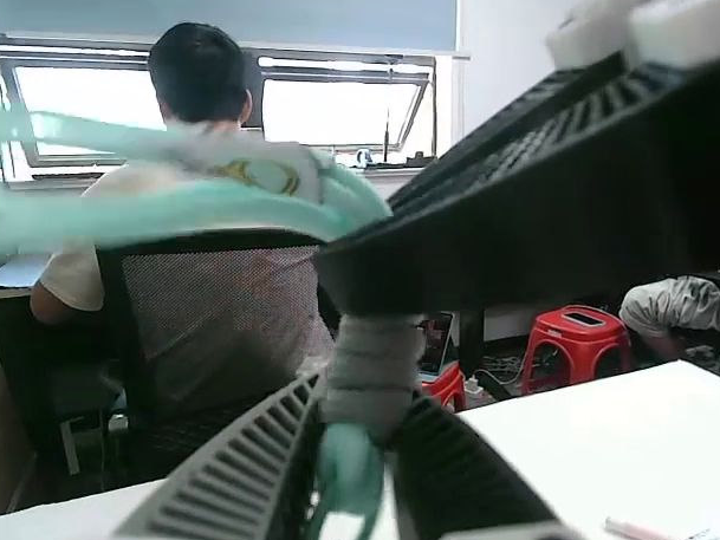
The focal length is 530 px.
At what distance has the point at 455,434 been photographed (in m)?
0.10

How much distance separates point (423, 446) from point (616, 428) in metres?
0.61

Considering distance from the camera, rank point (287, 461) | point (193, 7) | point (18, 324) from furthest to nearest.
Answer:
point (193, 7) → point (18, 324) → point (287, 461)

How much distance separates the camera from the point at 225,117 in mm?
1035

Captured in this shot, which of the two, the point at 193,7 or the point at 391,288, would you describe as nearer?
the point at 391,288

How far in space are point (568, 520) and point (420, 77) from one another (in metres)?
2.20

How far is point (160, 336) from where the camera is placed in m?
0.84

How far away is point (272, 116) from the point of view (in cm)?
227.5

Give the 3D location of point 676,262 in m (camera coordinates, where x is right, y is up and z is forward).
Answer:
(0.043, 0.001, 0.073)

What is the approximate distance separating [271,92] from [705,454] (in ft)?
6.72

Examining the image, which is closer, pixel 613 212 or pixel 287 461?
pixel 613 212

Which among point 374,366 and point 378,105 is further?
point 378,105

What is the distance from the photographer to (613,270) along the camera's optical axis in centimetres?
7.6

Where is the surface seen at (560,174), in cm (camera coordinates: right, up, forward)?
(2.7, 1.3, 7.2)

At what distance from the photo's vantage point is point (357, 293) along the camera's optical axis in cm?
11.0

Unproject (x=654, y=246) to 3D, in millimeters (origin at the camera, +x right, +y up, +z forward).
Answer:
(40, 3, 72)

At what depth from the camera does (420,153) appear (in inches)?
97.87

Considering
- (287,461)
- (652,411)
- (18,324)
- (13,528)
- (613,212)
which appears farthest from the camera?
(18,324)

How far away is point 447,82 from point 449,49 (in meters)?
0.14

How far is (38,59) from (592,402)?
2.13 meters

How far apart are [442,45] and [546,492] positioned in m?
2.18

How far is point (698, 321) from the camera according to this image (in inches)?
66.43

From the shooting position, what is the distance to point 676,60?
69 mm
